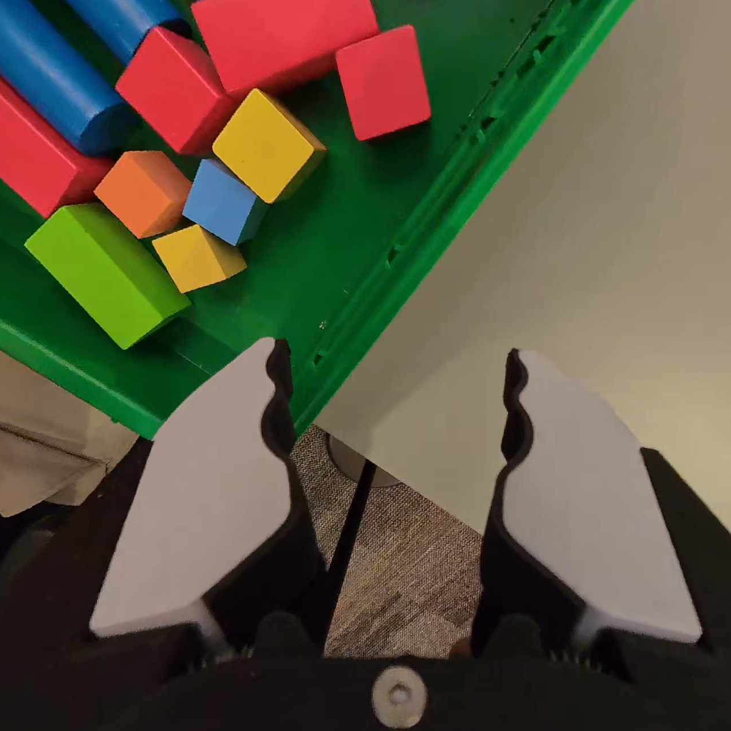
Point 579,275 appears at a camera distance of 0.215 m.
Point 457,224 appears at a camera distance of 0.120 m.
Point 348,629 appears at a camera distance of 1.366 m.
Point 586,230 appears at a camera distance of 0.207 m.
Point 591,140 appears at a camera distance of 0.194 m.
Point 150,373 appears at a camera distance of 0.242 m.
